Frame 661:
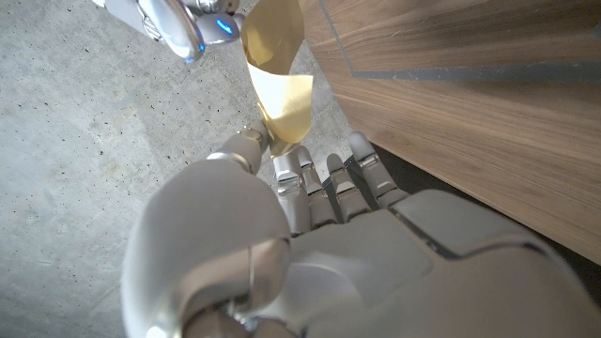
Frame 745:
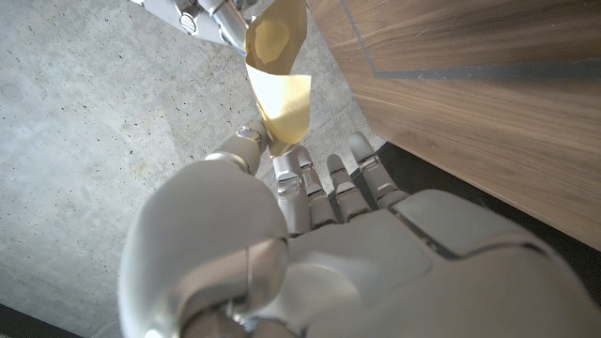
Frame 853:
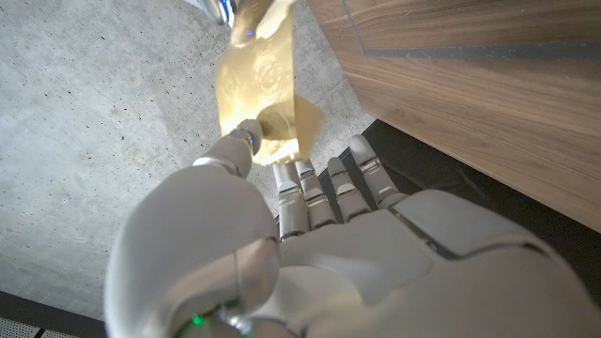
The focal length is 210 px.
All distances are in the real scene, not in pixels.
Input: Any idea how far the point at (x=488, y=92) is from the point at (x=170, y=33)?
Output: 30.7 inches
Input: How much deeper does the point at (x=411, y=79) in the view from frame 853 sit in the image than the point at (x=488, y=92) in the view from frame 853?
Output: 5.4 inches
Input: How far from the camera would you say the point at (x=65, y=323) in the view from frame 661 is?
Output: 33.7 inches
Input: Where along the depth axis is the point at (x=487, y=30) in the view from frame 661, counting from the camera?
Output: 8.6 inches
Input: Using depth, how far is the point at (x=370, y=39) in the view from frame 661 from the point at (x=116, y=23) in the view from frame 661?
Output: 26.5 inches
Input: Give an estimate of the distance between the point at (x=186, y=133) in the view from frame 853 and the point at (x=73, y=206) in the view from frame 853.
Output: 19.1 inches
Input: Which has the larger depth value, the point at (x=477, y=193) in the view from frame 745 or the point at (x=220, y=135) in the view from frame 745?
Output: The point at (x=220, y=135) in the view from frame 745
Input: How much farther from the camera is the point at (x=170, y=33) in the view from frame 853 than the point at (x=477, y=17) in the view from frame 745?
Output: 15.0 inches
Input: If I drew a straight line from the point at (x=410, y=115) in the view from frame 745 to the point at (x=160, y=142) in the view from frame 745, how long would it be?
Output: 30.6 inches
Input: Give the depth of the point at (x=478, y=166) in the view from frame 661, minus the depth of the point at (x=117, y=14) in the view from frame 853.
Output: -9.0 inches
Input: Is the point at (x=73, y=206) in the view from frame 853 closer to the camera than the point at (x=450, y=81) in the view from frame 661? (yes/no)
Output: No
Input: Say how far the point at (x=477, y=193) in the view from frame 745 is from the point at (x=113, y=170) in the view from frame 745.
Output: 41.9 inches
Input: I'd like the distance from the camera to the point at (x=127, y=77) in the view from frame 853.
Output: 25.3 inches
